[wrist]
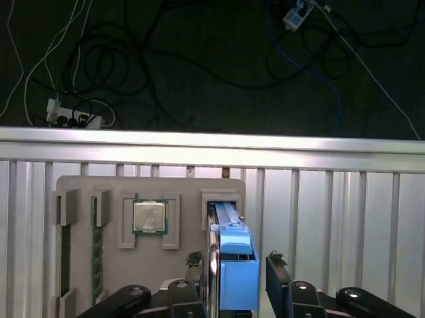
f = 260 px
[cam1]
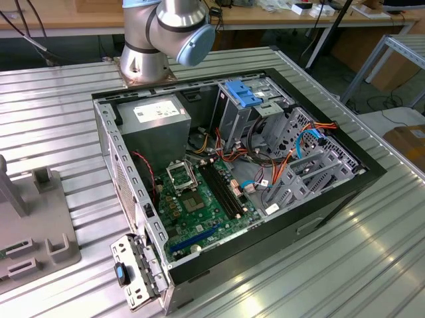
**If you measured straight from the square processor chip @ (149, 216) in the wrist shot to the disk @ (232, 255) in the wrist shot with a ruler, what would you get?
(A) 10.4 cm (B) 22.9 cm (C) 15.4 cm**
C

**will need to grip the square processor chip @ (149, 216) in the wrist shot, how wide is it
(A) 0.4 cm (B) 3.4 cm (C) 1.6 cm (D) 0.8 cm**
B

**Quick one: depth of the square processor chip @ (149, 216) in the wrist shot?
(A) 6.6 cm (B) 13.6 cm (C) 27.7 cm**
C

